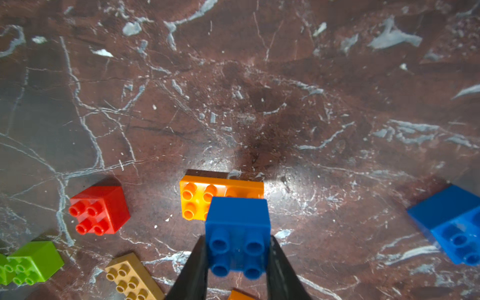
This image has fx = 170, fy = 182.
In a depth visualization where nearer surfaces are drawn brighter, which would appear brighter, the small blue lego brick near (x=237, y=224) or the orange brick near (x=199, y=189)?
the small blue lego brick
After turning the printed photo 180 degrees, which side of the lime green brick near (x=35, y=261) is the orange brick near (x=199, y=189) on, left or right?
left
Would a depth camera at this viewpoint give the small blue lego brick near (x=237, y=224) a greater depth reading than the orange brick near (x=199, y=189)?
no
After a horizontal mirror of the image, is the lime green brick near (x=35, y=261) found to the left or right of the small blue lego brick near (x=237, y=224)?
right
